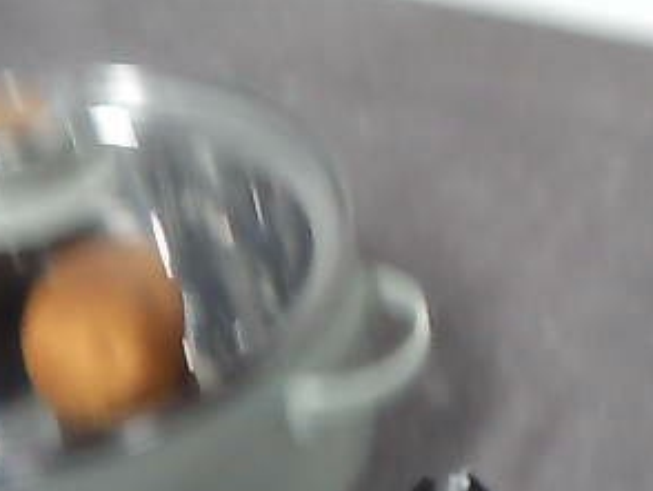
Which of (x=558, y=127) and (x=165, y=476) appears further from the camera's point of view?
(x=558, y=127)

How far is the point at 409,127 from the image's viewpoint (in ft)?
2.295

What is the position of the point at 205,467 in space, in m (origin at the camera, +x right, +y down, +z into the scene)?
(-0.040, 0.074, 0.337)

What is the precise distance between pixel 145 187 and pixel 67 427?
115 millimetres

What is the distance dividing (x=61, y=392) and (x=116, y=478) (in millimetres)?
95

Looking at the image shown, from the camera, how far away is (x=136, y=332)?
40.9cm

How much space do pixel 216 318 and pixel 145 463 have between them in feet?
0.522

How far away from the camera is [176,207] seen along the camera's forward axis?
0.476m

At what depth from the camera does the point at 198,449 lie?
0.332 meters

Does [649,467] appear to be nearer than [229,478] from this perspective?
No

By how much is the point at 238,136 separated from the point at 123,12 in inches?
17.95

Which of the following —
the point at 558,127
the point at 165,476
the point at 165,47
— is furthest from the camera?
the point at 165,47

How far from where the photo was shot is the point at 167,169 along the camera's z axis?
473mm

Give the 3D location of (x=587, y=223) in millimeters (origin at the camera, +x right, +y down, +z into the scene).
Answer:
(159, -14, 599)

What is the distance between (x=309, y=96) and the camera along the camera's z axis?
743mm

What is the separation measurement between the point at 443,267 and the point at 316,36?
0.310 m

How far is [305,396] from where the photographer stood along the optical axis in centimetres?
34.6

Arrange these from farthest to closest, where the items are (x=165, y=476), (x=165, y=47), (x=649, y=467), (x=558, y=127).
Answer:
(x=165, y=47) > (x=558, y=127) > (x=649, y=467) > (x=165, y=476)

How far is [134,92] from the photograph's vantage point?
0.474 metres

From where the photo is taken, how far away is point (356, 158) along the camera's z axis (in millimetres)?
673

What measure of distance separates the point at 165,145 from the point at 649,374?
0.263 metres

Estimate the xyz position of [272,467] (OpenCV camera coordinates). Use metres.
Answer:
(-0.019, 0.079, 0.357)
